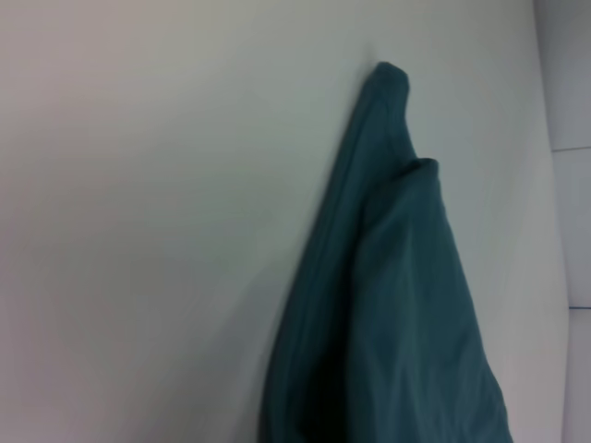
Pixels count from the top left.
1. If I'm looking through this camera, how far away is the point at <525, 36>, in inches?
28.5
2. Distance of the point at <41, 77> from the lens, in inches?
4.4
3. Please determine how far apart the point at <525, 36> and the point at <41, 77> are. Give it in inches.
29.0
